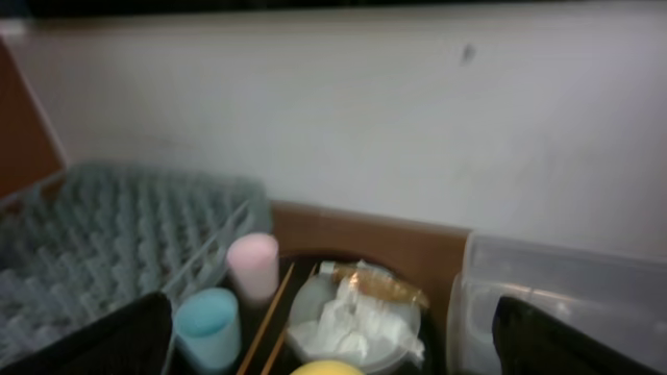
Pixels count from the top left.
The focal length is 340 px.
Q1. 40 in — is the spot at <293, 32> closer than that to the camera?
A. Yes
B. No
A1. A. Yes

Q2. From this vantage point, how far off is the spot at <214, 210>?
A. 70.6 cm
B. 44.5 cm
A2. A. 70.6 cm

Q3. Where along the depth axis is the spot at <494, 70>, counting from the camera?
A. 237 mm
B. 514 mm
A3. B. 514 mm

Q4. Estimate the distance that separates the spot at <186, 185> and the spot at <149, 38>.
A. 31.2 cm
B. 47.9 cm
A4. A. 31.2 cm

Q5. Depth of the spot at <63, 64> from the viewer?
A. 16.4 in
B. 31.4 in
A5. B. 31.4 in

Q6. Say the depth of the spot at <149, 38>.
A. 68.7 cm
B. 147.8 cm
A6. A. 68.7 cm

